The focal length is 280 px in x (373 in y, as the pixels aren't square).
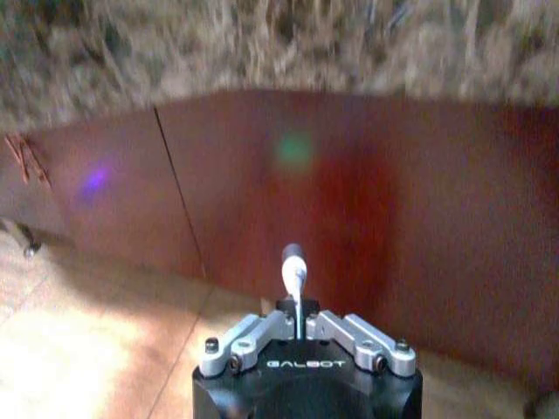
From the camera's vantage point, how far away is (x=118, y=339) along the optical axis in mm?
831

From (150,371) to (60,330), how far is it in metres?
0.35

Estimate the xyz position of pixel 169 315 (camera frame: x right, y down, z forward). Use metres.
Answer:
(-0.348, 0.231, 0.864)

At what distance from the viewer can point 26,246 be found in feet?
3.59

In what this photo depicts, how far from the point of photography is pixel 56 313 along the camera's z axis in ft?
2.96

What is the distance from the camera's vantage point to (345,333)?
140mm

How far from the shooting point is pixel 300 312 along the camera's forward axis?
0.600 ft

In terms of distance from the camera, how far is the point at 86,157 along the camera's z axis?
601mm

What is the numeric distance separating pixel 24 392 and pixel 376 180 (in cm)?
98.2

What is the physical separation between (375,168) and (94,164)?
1.881 feet

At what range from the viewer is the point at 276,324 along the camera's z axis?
0.500 feet

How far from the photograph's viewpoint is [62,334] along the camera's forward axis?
2.800 ft

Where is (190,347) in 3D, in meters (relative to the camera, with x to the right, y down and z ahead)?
(-0.258, 0.280, 0.793)

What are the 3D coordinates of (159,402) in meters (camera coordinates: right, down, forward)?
(-0.312, 0.357, 0.712)

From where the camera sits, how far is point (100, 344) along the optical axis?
82.5cm

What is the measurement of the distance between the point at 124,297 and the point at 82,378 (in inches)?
8.13

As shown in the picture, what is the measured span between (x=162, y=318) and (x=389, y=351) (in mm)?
865
